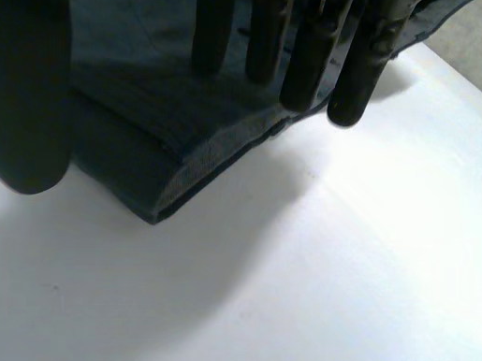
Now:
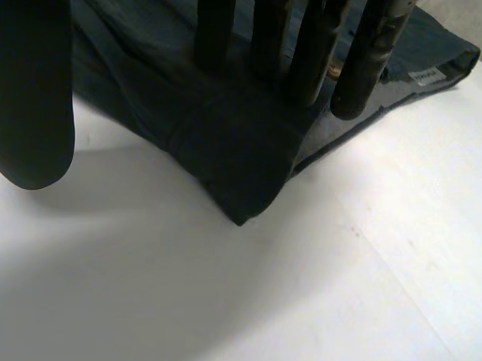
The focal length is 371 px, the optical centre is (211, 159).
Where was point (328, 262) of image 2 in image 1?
[295, 203]
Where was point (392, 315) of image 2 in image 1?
[347, 234]
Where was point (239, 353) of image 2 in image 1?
[245, 288]
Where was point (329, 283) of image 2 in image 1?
[299, 219]
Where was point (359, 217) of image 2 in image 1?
[311, 161]
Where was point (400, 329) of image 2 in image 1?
[354, 243]
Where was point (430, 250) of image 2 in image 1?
[365, 178]
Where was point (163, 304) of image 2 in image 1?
[178, 264]
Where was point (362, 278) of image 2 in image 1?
[322, 210]
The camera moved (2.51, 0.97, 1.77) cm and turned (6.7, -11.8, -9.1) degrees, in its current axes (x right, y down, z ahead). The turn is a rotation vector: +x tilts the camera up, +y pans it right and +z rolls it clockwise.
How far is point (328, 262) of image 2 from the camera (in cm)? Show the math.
Match in image 1: (295, 203)
Lens distortion: small
Corrected for the turn = (295, 203) rotated by (-6.7, 11.8, 9.1) degrees = (371, 273)
Shift in x = 371 - 328 = 43 px
Pixels from centre = 371 - 211 = 160 px
Depth = (focal length * move right - pixels from centre * move ahead) / shift = (371 * 2.51 - 160 * 1.77) / 43 = (931.21 - 283.2) / 43 = 648.01 / 43 = 15.1 cm
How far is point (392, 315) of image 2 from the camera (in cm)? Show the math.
Match in image 1: (347, 234)
Lens distortion: small
Corrected for the turn = (347, 234) rotated by (-6.7, 11.8, 9.1) degrees = (429, 321)
Shift in x = 429 - 392 = 37 px
Pixels from centre = 429 - 211 = 218 px
Depth = (focal length * move right - pixels from centre * move ahead) / shift = (371 * 2.51 - 218 * 1.77) / 37 = (931.21 - 385.86) / 37 = 545.35 / 37 = 14.7 cm
